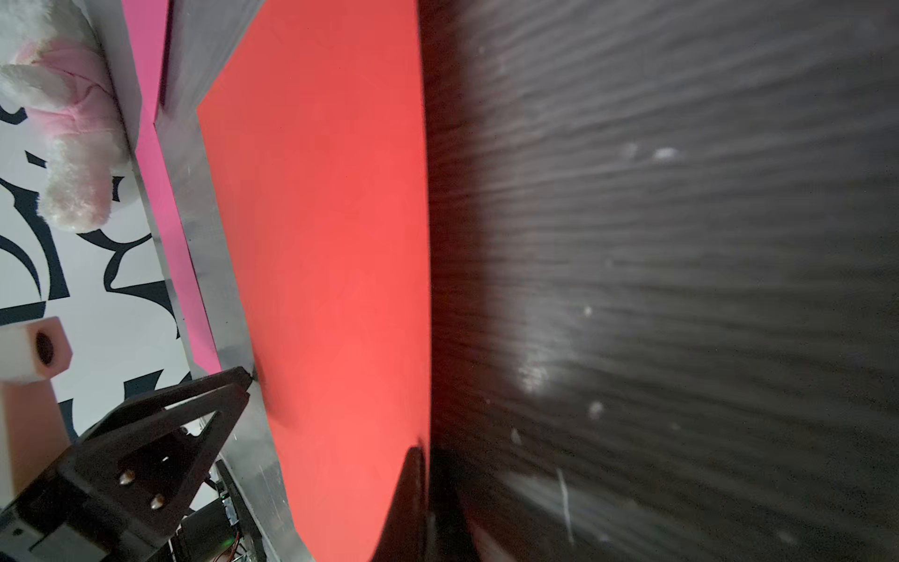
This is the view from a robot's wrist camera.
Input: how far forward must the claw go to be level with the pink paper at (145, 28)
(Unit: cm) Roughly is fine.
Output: Approx. 20 cm.
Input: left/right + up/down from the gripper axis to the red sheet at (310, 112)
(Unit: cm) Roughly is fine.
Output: To line the gripper up with the red sheet at (310, 112) in its own frame, it should move 4 cm to the left and 9 cm up.
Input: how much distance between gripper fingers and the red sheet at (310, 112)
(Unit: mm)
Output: My estimate: 105 mm.
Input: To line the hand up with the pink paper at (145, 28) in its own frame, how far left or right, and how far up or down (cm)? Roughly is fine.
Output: It's 20 cm to the left and 14 cm up.
